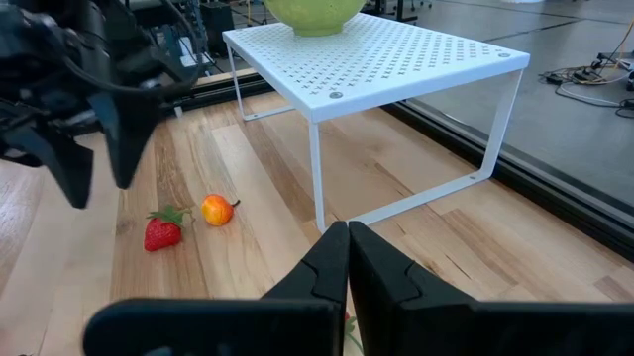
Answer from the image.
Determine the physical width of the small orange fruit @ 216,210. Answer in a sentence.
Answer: The width of the small orange fruit @ 216,210 is 33 mm.
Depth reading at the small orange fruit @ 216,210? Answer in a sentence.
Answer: The estimated depth of the small orange fruit @ 216,210 from the camera is 325 mm.
